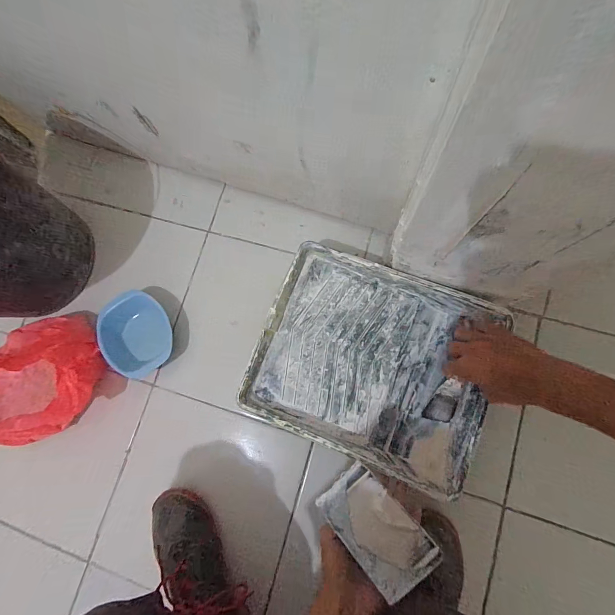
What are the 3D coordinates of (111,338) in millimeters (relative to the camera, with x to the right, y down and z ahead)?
(-348, 55, 561)

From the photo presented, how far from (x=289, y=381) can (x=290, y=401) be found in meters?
0.030

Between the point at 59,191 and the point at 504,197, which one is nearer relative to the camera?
the point at 504,197

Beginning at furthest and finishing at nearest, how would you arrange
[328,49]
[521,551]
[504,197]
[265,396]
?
1. [521,551]
2. [265,396]
3. [328,49]
4. [504,197]

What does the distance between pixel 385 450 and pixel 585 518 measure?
36.2 centimetres

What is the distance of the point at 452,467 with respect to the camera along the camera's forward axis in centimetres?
44.9

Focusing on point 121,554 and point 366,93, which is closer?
point 366,93

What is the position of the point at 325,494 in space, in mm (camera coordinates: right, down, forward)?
(21, 211, 356)

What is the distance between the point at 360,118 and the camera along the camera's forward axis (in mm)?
427

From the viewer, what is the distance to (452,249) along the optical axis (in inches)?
14.48

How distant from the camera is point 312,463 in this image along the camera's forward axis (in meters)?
0.526

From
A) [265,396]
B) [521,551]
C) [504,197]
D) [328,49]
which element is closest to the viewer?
[504,197]

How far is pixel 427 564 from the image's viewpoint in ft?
1.095

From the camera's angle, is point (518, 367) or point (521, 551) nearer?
point (518, 367)

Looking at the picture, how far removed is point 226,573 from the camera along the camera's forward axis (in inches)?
18.49

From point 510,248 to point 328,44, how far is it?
311 mm

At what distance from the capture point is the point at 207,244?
607 millimetres

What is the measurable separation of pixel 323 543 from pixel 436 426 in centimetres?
24.6

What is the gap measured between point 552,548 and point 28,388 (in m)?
0.951

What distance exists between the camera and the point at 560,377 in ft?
1.103

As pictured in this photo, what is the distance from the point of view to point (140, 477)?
582mm

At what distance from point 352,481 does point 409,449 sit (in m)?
0.186

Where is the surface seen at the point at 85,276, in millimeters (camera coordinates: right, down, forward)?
(-436, -60, 617)
